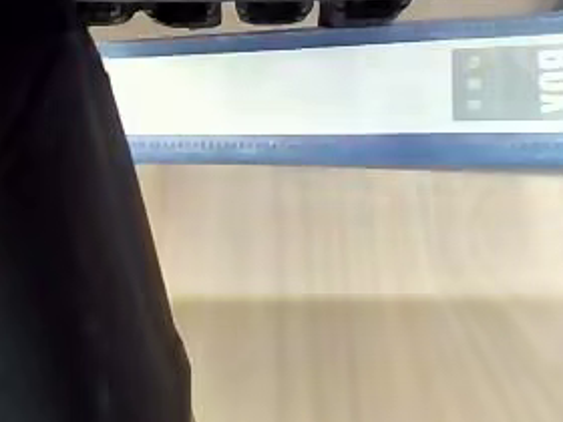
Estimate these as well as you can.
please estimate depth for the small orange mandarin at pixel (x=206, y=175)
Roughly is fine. This photo doesn't show any small orange mandarin.
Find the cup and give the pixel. I'd need a view that shows the cup, and this one doesn't.
